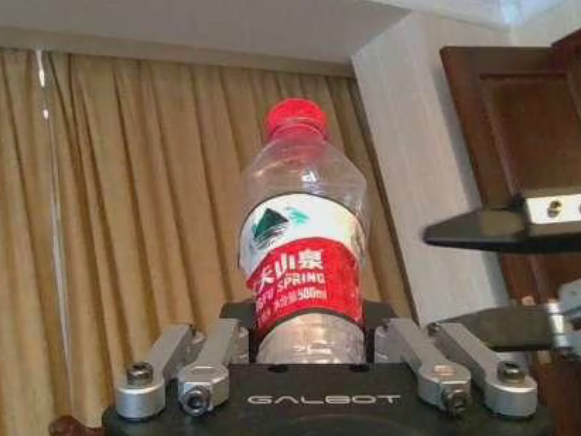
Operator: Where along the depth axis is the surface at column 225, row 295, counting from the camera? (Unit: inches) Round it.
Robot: About 95 inches.
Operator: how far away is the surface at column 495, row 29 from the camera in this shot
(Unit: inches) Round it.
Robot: About 105 inches.
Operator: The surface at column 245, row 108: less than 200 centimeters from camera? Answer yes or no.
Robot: No.
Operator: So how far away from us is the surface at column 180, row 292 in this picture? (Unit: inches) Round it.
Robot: About 92 inches.
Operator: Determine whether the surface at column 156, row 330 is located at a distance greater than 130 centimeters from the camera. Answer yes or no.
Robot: Yes.
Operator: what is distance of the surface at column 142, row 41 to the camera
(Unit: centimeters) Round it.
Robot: About 228 centimeters.
